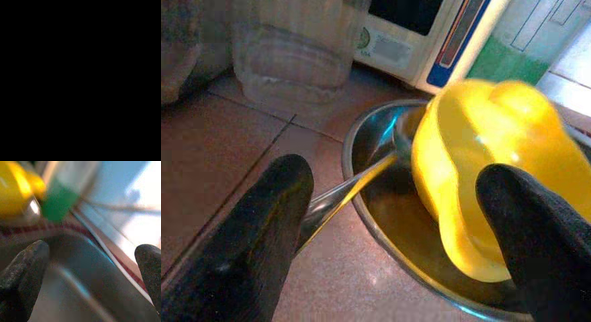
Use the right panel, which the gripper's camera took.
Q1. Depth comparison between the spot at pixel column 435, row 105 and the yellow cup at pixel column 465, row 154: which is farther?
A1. Looking at the spot at pixel column 435, row 105 and the yellow cup at pixel column 465, row 154, the one further back is the yellow cup at pixel column 465, row 154.

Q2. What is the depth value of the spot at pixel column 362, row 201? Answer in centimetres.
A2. Along the camera's viewing axis, the spot at pixel column 362, row 201 is 14.1 centimetres out.

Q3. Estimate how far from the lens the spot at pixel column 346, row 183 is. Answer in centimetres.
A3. From the lens, the spot at pixel column 346, row 183 is about 14.1 centimetres away.

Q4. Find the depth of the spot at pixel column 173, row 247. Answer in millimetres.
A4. The spot at pixel column 173, row 247 appears at a camera distance of 125 millimetres.

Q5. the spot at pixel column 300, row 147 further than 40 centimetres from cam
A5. no

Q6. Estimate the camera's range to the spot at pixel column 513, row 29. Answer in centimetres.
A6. From where the picture was taken, the spot at pixel column 513, row 29 is about 21.0 centimetres away.

